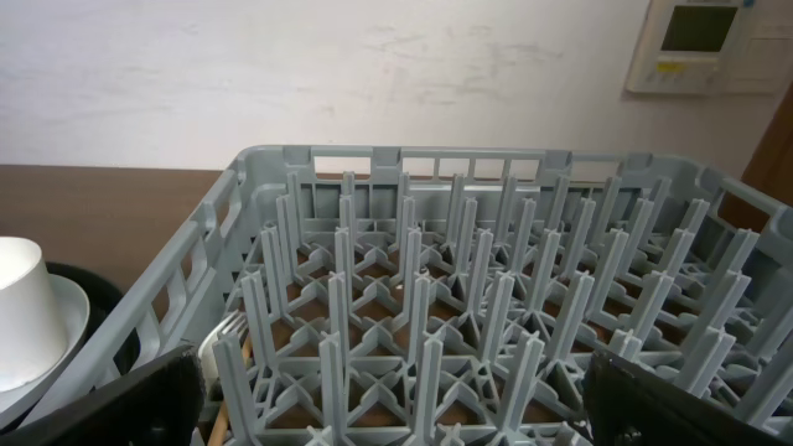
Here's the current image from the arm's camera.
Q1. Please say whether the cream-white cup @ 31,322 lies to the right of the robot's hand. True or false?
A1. False.

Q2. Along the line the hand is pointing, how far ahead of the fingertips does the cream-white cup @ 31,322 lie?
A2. The cream-white cup @ 31,322 is 4.8 in ahead.

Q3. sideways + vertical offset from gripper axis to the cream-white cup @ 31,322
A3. It's 8.7 in left and 3.4 in down.

